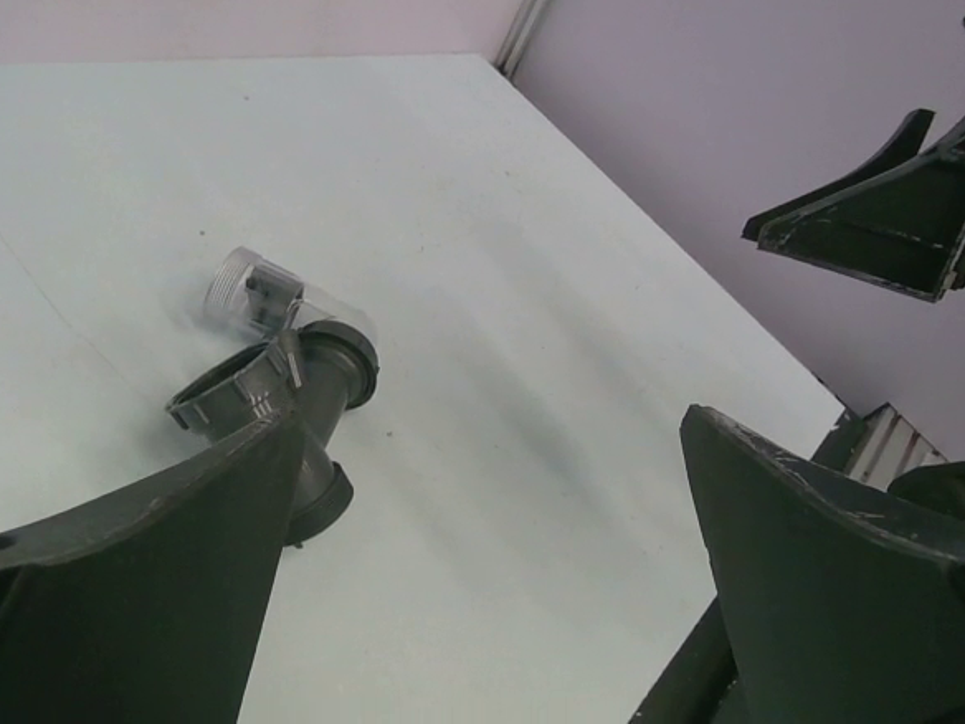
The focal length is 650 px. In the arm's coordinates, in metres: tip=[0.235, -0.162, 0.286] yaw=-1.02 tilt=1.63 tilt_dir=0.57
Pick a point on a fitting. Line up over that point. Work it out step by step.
Fitting: pixel (288, 385)
Where the gripper would land: (287, 700)
Gap right in the image ≈ -0.042 m
Gap up in the image ≈ 0.141 m
Image right, in the arm's axes = (cos(yaw), sin(yaw)) = (cos(-1.02), sin(-1.02)) = (0.523, -0.852)
Image up, in the arm's axes = (-sin(yaw), cos(yaw)) = (0.852, 0.523)
Move = gap right * image right + gap up * image up = -0.042 * (0.523, -0.852) + 0.141 * (0.852, 0.523) = (0.098, 0.110) m
Goal = tip + move = (0.235, -0.162) + (0.098, 0.110) = (0.333, -0.052) m
Length of the move = sqrt(0.098^2 + 0.110^2) = 0.147 m
Lined up to begin with (within 0.02 m)? 0.147 >= 0.02, so no
